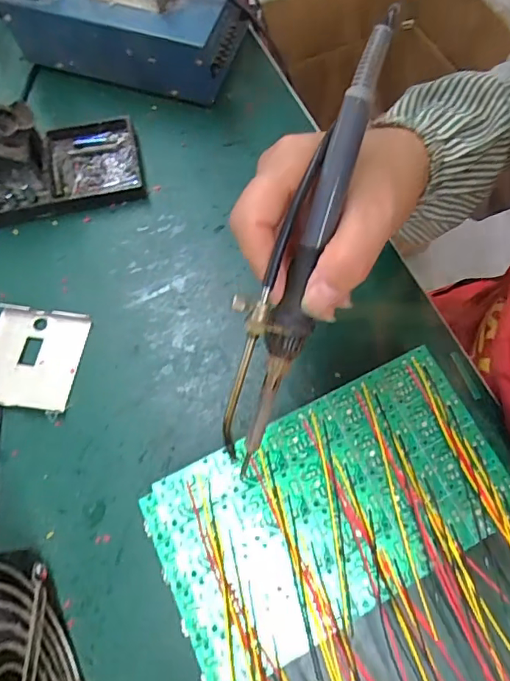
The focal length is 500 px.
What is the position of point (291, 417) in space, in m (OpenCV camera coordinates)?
(0.021, 0.043, 0.297)

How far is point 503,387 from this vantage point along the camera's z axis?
0.295 metres

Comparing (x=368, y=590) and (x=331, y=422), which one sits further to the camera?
(x=331, y=422)

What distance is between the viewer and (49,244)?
40.2cm

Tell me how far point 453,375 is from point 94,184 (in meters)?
0.320

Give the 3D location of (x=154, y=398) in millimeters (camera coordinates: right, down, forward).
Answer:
(-69, 38, 362)

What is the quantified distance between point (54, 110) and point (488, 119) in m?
0.392

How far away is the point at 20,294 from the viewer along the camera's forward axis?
385 mm

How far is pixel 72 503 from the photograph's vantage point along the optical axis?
0.342 m

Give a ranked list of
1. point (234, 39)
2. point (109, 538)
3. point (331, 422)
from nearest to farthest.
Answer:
point (331, 422)
point (109, 538)
point (234, 39)

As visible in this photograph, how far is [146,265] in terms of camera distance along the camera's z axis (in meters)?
0.391

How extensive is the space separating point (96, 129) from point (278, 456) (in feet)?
1.044

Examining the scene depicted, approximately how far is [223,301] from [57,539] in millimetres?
183

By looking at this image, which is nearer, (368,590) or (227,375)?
(368,590)

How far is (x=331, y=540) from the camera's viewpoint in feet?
0.908

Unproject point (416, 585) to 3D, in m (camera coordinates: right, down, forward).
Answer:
(0.083, 0.123, 0.269)

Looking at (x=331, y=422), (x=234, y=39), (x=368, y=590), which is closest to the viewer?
(x=368, y=590)

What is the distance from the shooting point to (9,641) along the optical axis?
0.860 ft

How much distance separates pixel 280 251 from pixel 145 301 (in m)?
0.188

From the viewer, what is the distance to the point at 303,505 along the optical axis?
0.926ft

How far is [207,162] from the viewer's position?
0.424m

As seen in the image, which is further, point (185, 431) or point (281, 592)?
point (185, 431)

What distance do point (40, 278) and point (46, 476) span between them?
0.466ft
